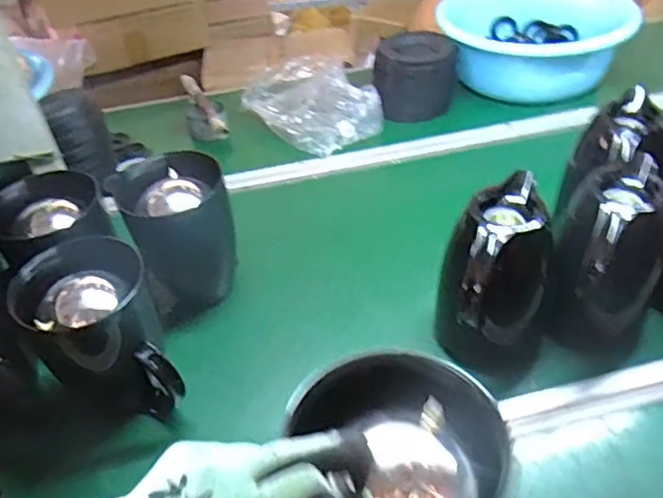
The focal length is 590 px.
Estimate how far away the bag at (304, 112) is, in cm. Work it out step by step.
Opposite edges: (243, 106), (382, 106)
Real span ≈ 26.6 cm
Apparent span = 382 - 243 = 139 px
Depth = focal length × real span / apparent span = 590 × 26.6 / 139 = 112.9 cm
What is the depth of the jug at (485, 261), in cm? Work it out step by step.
Opposite edges: (518, 170), (492, 376)
Real span ≈ 23.1 cm
Apparent span = √((518 - 492)² + (376 - 170)²) = 208 px
Depth = focal length × real span / apparent span = 590 × 23.1 / 208 = 65.5 cm
